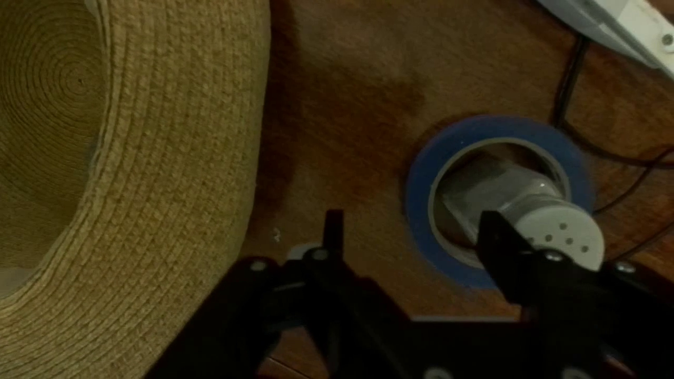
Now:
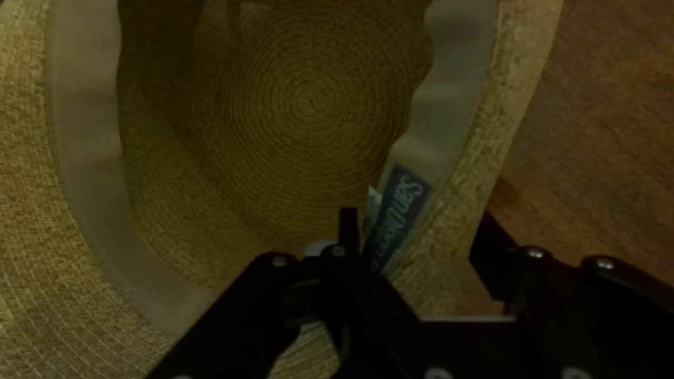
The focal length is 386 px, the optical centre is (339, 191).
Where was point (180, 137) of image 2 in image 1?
out of view
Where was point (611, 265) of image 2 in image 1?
on the gripper
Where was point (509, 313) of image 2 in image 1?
on the gripper
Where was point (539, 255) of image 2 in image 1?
on the gripper
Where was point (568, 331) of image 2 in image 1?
on the gripper
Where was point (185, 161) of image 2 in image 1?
out of view
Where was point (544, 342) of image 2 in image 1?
on the gripper
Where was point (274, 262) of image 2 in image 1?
on the gripper
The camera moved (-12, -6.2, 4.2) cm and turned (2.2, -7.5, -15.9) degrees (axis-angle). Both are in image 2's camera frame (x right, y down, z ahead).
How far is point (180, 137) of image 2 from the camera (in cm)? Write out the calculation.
Same point in image 1: out of view, so can't triangulate
Estimated depth ≈ 22.8 cm
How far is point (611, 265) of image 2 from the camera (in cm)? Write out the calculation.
Same point in image 1: it moves with the camera, so can't triangulate
Estimated depth ≈ 11.5 cm
